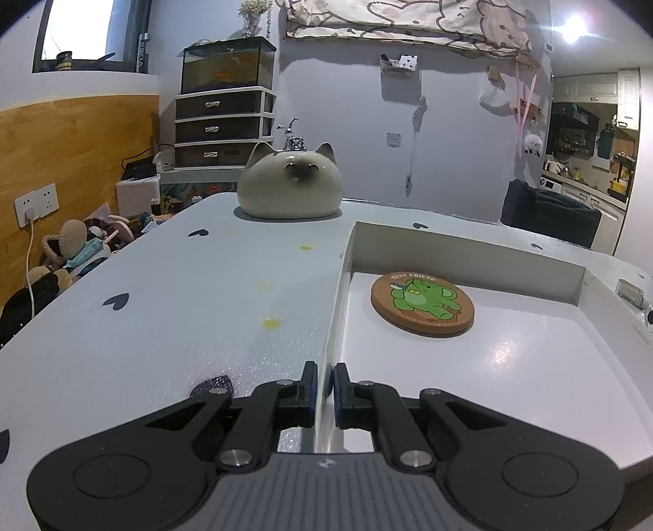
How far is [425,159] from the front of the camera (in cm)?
107.0

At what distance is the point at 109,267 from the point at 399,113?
3.623 feet

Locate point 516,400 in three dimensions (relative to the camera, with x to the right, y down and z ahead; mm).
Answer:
(137, 73, 179)

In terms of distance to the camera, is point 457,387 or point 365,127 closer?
point 457,387

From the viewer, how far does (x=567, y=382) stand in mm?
189

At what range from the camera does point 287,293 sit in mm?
282

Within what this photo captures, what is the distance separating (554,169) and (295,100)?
2.667m

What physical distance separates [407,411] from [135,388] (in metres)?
0.173

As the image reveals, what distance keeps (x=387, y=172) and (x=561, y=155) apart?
9.634 feet

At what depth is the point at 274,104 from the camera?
1.020m

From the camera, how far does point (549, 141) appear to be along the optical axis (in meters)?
2.456

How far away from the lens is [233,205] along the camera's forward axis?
53.0cm

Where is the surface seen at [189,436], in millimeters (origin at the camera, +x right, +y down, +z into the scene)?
(-32, 33, 62)

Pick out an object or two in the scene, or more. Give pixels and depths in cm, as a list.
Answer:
- round cork coaster (423,304): 26.1 cm

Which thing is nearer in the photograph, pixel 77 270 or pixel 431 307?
pixel 431 307

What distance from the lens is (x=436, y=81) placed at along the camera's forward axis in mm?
894

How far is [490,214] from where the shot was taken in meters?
1.119

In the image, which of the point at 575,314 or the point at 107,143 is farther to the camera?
the point at 107,143
